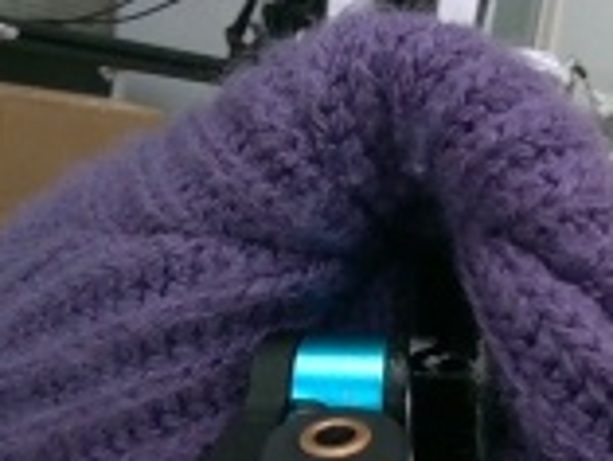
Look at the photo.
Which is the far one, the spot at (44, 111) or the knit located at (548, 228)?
The spot at (44, 111).
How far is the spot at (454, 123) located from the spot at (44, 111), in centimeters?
173.9 cm.
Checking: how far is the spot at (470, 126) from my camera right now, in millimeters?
81 mm.
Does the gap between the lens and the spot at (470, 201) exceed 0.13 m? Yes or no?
No.
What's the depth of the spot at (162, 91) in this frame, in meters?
2.380 m.
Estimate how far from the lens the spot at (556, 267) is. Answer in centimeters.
7.8 cm.
